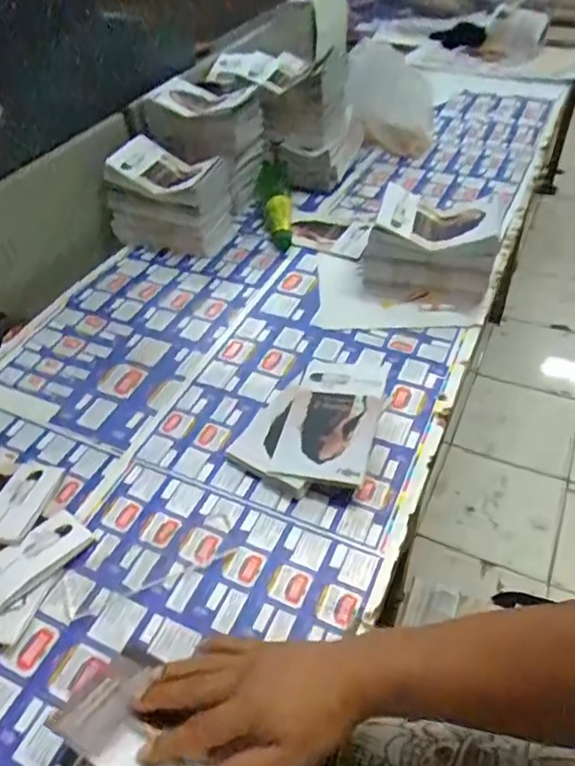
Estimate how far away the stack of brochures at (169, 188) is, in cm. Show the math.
Endpoints: (106, 197), (231, 197)
Real size ~ 21.0 cm
Size in pixels = 231 - 106 = 125 px
Focal length ~ 580 px
Depth = focal length * real size / size in pixels = 580 * 21.0 / 125 = 97.4 cm
